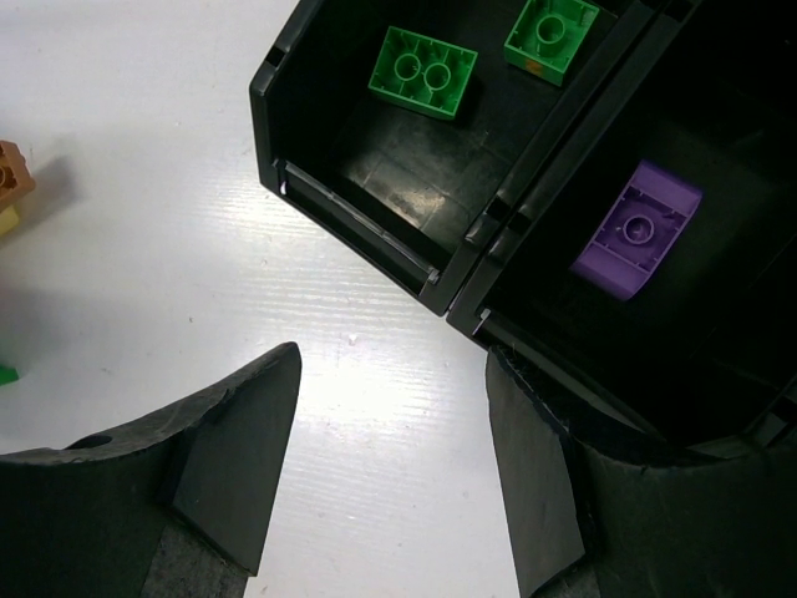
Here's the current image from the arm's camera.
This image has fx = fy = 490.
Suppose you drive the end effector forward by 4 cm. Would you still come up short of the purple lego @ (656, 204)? Yes
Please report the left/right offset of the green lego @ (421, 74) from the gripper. For the green lego @ (421, 74): 1.1 cm to the right.
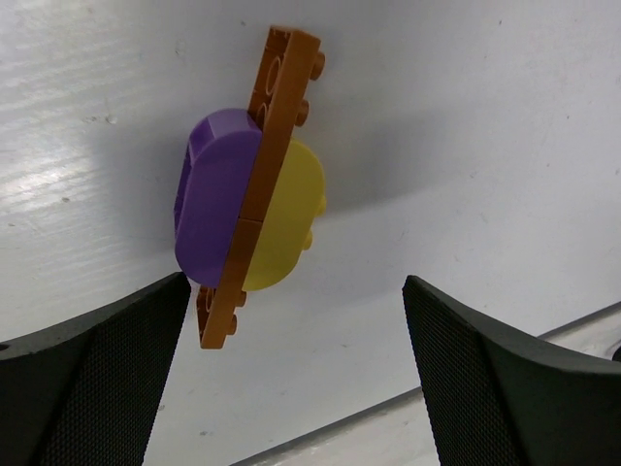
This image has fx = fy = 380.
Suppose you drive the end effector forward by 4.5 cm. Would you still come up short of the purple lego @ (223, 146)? No
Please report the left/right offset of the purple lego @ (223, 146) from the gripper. For the purple lego @ (223, 146): 2.2 cm to the left.
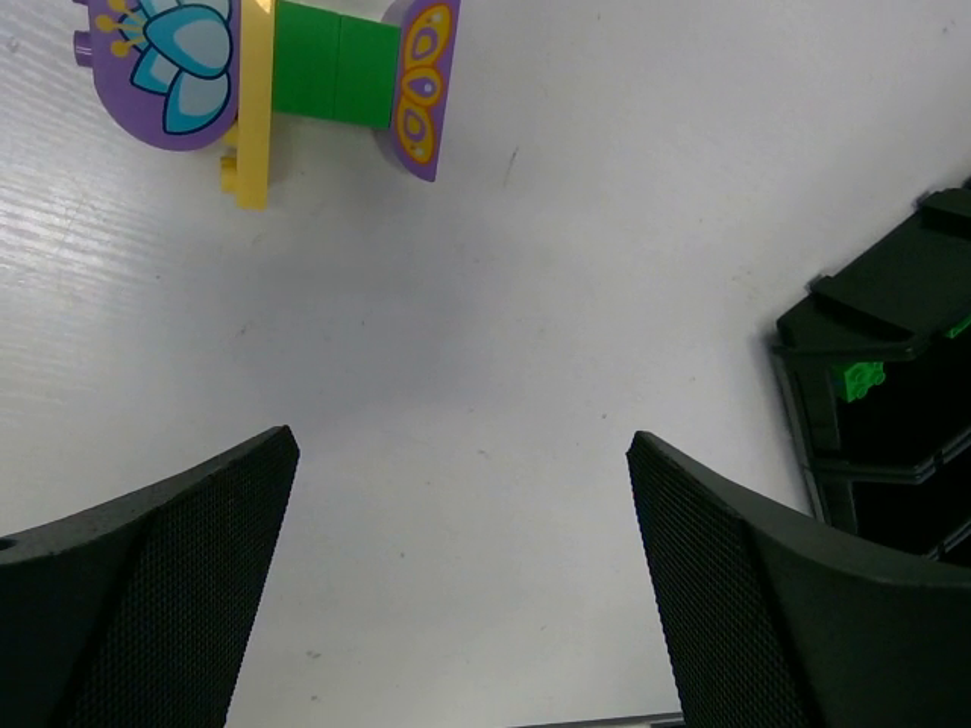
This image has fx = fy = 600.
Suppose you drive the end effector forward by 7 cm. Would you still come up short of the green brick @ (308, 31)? Yes
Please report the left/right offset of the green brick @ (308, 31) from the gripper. For the green brick @ (308, 31): 5.0 cm to the left.
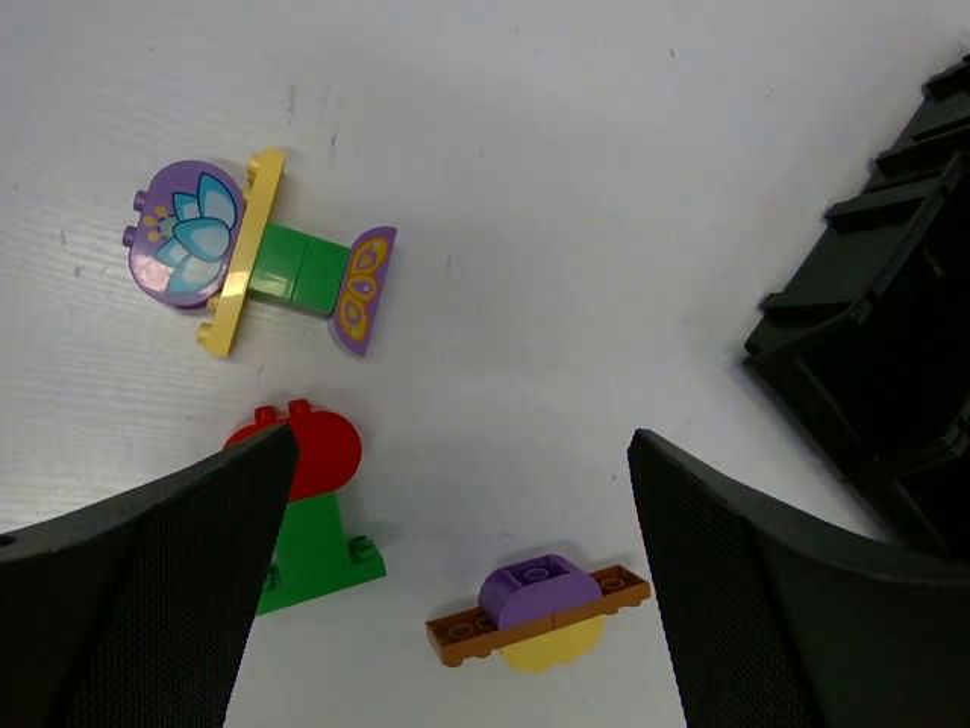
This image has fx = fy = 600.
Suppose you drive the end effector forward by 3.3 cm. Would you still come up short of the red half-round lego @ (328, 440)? Yes
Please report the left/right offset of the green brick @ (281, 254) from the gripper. For the green brick @ (281, 254): 8.7 cm to the left.
